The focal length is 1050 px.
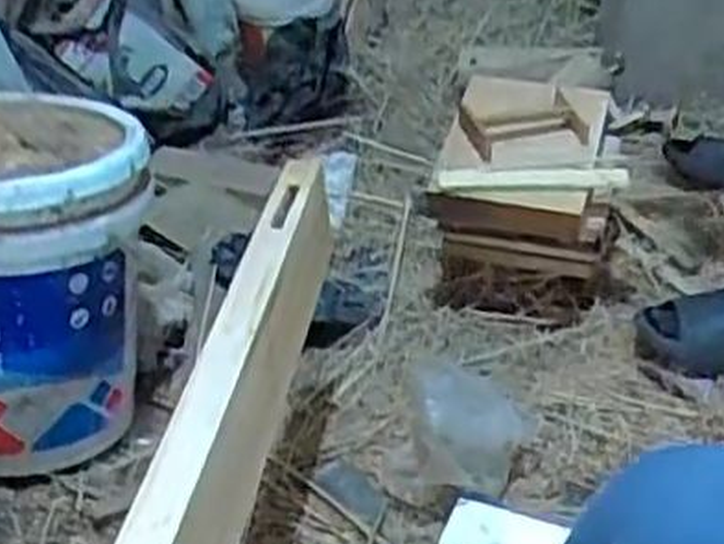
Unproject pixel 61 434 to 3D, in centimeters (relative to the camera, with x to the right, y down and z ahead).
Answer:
(-32.9, 17.9, 116.0)

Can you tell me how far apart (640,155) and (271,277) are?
30.46 inches

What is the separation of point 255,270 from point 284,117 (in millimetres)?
911

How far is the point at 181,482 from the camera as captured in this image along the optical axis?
30.79 inches

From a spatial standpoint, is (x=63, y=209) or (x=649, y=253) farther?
(x=649, y=253)

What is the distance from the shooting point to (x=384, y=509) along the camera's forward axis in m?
1.080

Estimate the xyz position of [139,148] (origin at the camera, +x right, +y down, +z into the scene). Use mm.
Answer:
(-228, -125, 1113)

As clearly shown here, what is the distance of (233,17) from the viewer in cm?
190.6

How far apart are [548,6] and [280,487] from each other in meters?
1.050

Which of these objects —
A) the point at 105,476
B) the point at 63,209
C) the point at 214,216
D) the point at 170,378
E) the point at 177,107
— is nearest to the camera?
the point at 63,209

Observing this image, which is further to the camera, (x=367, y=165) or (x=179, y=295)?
(x=367, y=165)

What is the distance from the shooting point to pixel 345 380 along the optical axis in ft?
4.165

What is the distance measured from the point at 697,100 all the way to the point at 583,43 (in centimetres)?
22.0

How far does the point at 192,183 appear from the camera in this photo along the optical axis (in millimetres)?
1522

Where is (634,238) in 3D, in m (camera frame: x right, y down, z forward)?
(0.369, -0.044, 1.418)

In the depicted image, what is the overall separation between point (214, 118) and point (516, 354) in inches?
28.14

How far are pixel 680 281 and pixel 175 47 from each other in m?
0.857

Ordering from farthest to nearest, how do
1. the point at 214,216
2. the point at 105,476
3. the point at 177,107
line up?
the point at 177,107
the point at 214,216
the point at 105,476

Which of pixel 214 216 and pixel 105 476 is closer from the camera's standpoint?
pixel 105 476

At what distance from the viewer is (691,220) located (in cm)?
151.0

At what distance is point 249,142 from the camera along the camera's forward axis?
1.728 m

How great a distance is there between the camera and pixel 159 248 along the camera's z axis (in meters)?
1.449

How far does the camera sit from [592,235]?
1.318 m
